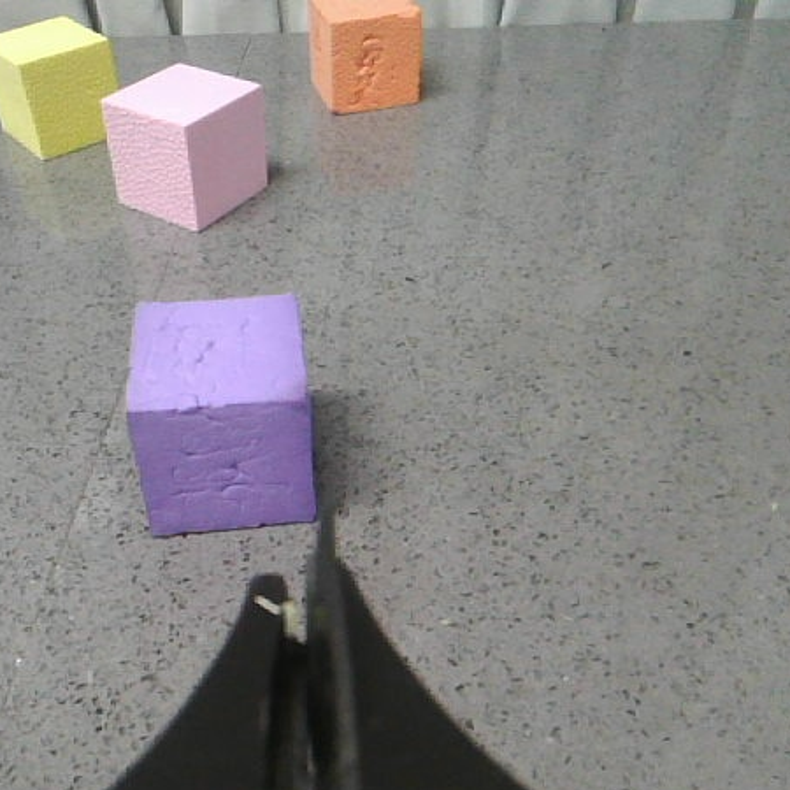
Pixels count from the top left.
Query: Suppose the top block near x=366, y=43 is centered in the frame; which way should the camera turn to center the textured purple cube near x=216, y=402 instead, right or left?
[A] right [B] left
Result: [B]
Query: Rotate this image 180 degrees: would the textured purple cube near x=216, y=402 then appear lower than the yellow cube near x=50, y=69?
[A] no [B] yes
Result: [A]
Query: If I tell someone to run a cable straight from the camera to one object, which needs more cable, the top block near x=366, y=43 or the textured purple cube near x=216, y=402?
[A] the top block [B] the textured purple cube
Result: [A]
Query: Suppose someone at the camera is told the top block near x=366, y=43 is rightward of the textured purple cube near x=216, y=402. Were they told the truth?
[A] no [B] yes
Result: [B]
Query: Stretching a string straight from the camera to each, which of the yellow cube near x=50, y=69 or the textured purple cube near x=216, y=402 needs less string?
[A] the yellow cube [B] the textured purple cube
Result: [B]
